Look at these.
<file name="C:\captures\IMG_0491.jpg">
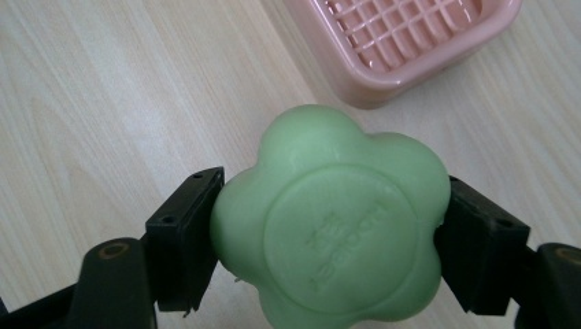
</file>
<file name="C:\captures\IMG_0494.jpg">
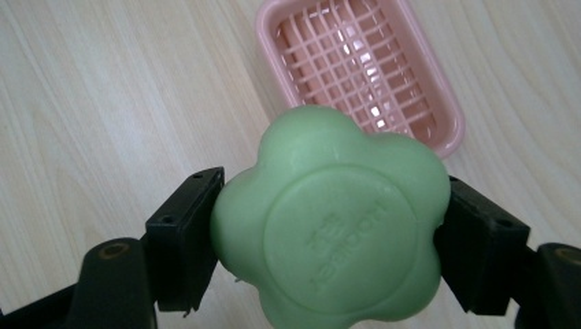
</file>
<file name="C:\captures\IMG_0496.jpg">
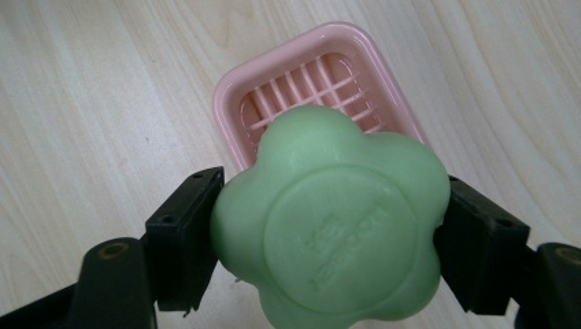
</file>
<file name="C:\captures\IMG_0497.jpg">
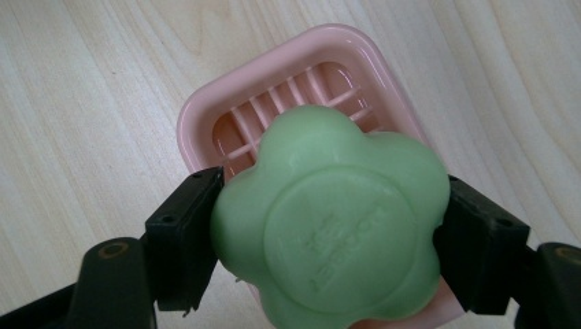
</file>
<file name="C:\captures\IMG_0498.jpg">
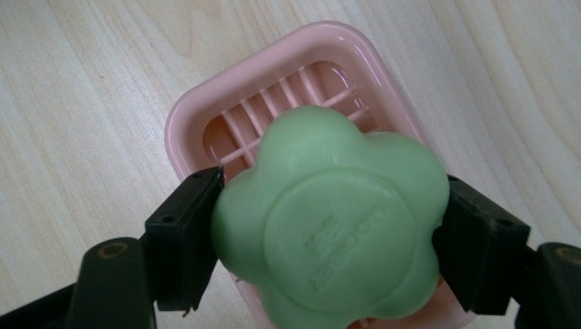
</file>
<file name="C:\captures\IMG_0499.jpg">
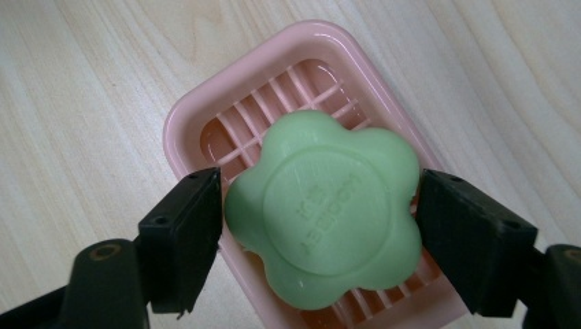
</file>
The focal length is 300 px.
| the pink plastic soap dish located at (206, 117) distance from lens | 12 cm |
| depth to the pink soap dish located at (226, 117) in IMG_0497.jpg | 13 cm |
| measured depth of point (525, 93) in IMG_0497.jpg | 14 cm |
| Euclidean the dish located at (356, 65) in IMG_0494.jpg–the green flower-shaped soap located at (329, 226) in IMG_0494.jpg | 14 cm |
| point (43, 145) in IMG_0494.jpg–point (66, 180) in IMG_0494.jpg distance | 3 cm |
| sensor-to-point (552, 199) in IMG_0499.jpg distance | 13 cm |
